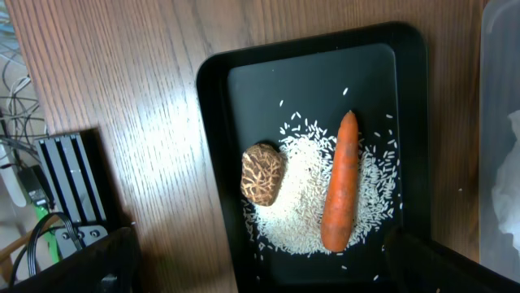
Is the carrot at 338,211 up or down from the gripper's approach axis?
down
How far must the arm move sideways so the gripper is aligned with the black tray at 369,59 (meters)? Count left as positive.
-0.097
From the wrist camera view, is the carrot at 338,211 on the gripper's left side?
No.
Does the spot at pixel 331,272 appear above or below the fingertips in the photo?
Below.
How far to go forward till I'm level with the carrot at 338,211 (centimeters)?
12.7
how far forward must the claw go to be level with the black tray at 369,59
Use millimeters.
177
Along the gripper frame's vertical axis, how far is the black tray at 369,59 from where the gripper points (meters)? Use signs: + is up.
0.039
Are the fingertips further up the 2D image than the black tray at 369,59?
No.
